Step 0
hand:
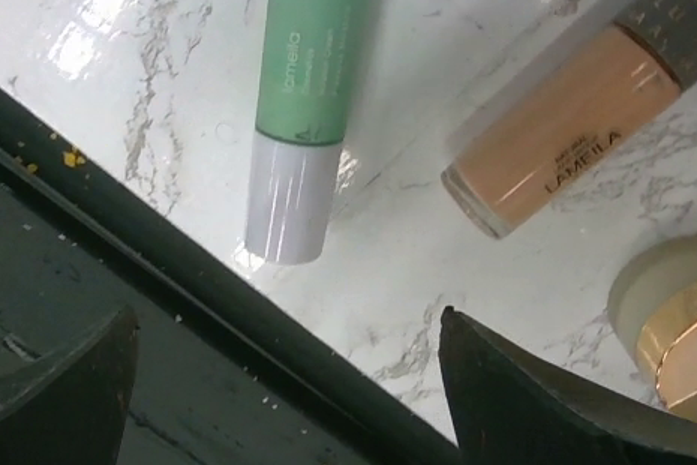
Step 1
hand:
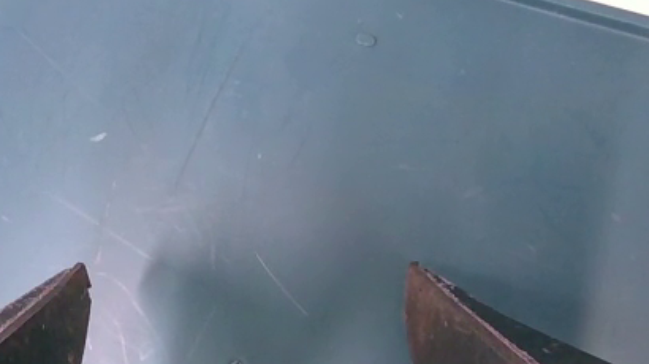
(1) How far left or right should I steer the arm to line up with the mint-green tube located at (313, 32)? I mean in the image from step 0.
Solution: right by 8 millimeters
